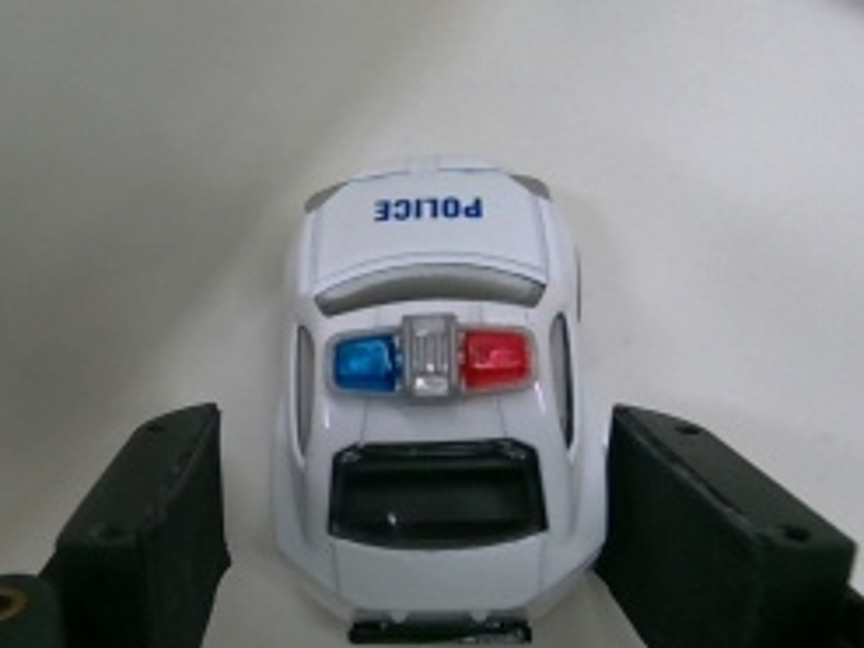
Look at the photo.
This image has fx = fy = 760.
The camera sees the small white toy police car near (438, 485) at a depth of 8 centimeters.
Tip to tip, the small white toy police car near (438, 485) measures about 6 centimeters.
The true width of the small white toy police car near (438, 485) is 3 centimeters.
